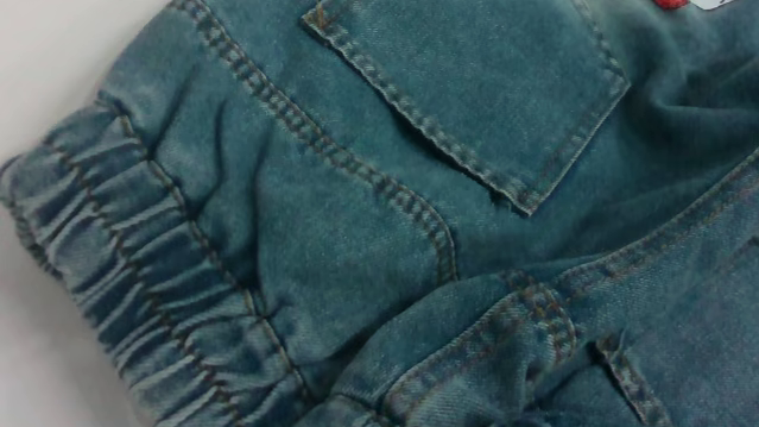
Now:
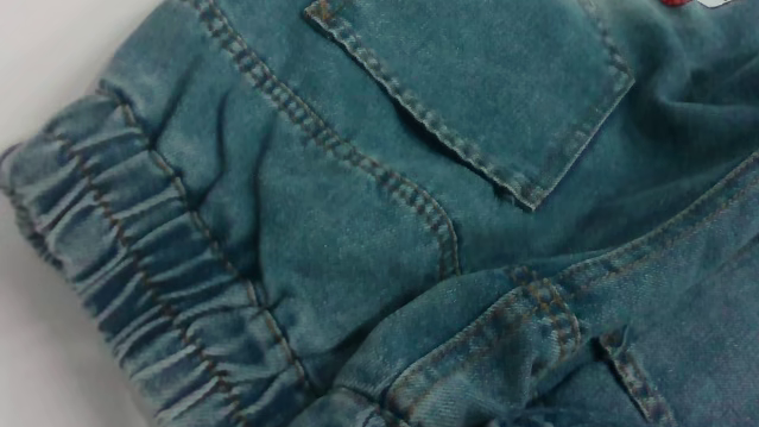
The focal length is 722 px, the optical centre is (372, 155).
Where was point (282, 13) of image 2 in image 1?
[278, 21]
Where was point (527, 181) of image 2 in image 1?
[524, 186]
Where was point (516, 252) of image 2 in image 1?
[512, 258]
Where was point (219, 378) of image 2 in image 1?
[217, 388]
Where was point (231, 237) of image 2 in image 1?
[229, 246]
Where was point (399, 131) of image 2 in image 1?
[396, 137]
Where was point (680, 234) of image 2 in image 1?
[675, 238]
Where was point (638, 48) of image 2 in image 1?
[634, 51]
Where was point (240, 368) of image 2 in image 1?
[238, 377]
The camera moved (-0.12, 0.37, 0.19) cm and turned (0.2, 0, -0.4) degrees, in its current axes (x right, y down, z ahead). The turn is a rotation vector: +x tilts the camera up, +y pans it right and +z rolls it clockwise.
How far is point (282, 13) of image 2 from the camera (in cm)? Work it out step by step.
Same point in image 1: (278, 21)
Lens distortion: small
Corrected for the turn = (278, 21) rotated by (-0.2, 0, 0.4) degrees = (279, 23)
Disparity in y = 23 - 13 = 10 px
Pixels from centre = 23 - 155 = -132 px
Depth = (focal length × move down - pixels from centre × move ahead) / disparity = (722 × 0.37 - (-132) × 0.19) / 10 = (267.14 - (-25.08)) / 10 = 292.22 / 10 = 29.2 cm
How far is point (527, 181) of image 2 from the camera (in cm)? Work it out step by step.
Same point in image 1: (524, 186)
Lens distortion: small
Corrected for the turn = (524, 186) rotated by (-0.2, 0, 0.4) degrees = (524, 190)
Disparity in y = 190 - 181 = 9 px, too small to triangulate
Estimated depth ≈ 29.3 cm
